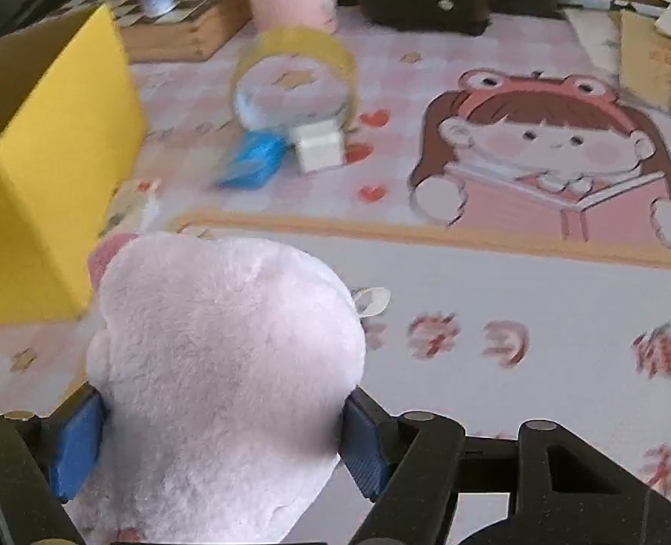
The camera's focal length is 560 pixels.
which farther the point at (351, 436) vs the point at (460, 242): the point at (460, 242)
spatial distance the point at (224, 426) to the point at (40, 291): 22.0 centimetres
the point at (224, 426) camera range: 10.8 centimetres
Distance (the point at (61, 102), the point at (351, 436)): 26.7 centimetres
lens-to-point at (61, 102) distance: 28.3 centimetres
